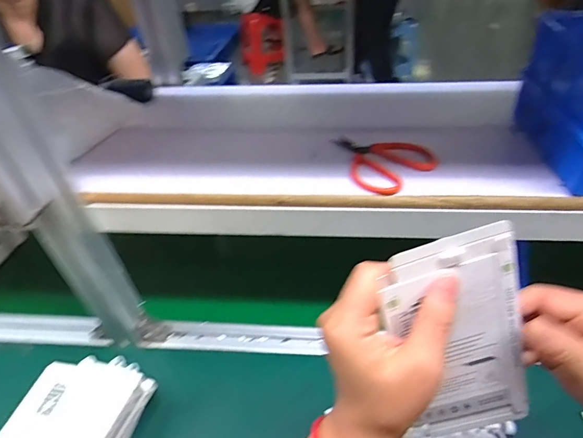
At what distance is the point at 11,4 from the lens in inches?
38.24

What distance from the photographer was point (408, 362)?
22.6 centimetres

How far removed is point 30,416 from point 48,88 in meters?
0.348

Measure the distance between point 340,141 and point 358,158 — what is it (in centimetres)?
4.7

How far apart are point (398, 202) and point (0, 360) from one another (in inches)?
21.98

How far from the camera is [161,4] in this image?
2.047 feet

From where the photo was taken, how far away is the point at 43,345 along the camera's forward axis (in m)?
0.569

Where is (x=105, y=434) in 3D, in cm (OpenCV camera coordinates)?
(-18.3, 21.3, 40.5)

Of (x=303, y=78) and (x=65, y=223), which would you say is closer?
(x=65, y=223)

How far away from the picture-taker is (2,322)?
0.614 m

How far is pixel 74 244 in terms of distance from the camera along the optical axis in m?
0.441

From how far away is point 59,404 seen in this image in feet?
1.358

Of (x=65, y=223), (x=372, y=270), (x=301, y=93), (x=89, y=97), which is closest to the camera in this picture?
(x=372, y=270)

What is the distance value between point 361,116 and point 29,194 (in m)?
0.472

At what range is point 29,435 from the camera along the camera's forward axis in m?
0.392

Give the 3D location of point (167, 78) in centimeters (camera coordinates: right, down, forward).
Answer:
(-20.3, -23.1, 66.7)

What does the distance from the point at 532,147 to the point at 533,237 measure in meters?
0.110

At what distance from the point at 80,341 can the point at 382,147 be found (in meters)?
0.483

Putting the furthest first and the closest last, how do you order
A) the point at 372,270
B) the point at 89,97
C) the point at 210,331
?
the point at 210,331, the point at 89,97, the point at 372,270

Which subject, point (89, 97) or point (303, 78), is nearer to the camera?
point (89, 97)

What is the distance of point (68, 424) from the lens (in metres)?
0.405

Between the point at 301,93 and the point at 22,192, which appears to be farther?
the point at 301,93

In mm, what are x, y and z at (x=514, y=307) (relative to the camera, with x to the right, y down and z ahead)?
(147, 58, 256)
